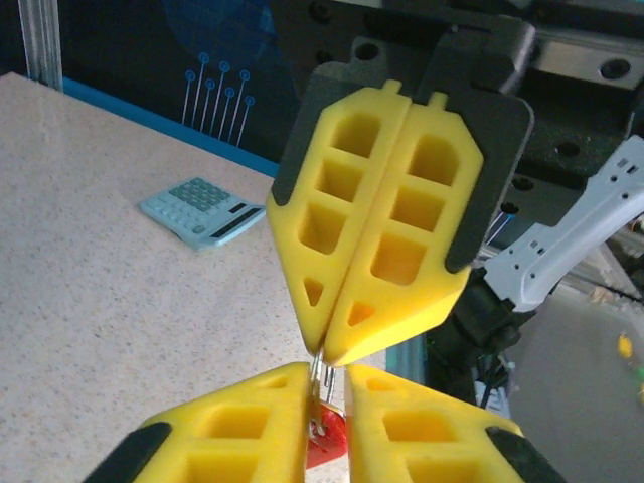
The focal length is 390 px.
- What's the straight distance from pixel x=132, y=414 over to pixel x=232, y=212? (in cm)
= 28.9
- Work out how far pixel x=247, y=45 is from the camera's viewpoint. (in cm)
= 63.5
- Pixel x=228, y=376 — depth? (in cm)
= 41.3
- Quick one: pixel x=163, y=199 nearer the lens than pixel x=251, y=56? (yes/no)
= yes
